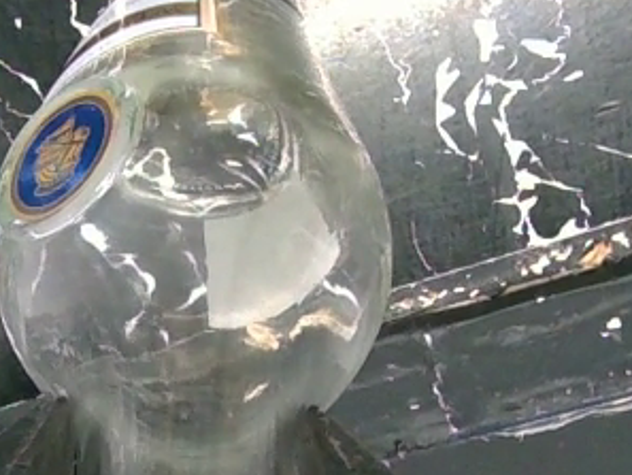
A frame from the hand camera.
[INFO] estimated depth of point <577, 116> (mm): 322
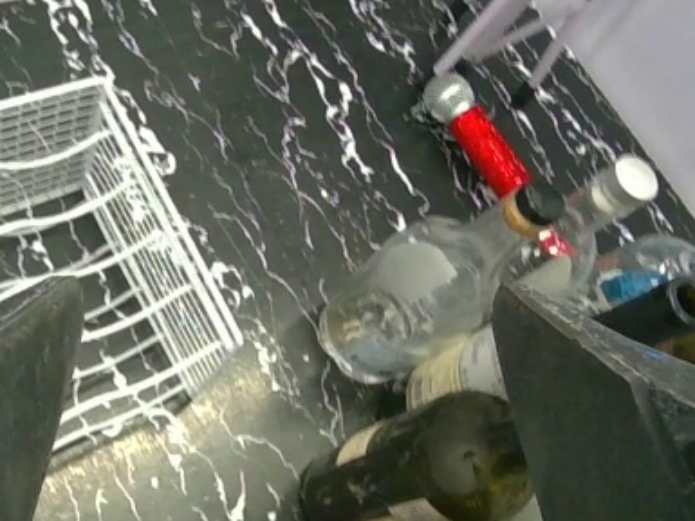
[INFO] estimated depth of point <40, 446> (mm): 126
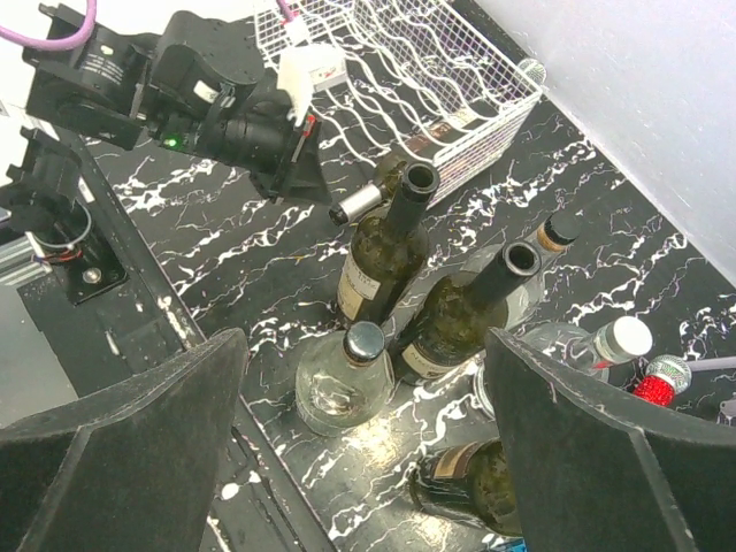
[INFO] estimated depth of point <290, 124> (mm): 419
